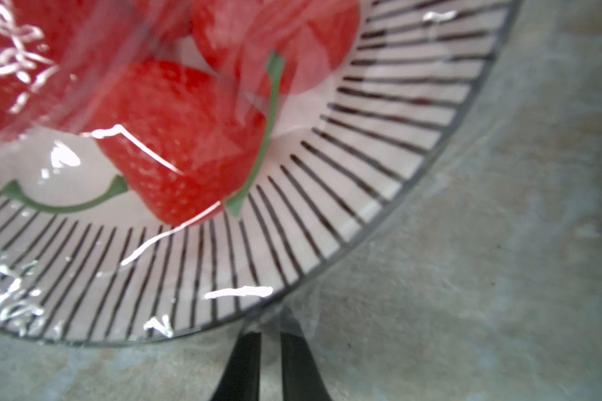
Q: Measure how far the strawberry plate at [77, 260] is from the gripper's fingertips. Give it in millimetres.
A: about 70 mm
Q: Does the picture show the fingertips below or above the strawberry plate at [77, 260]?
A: below
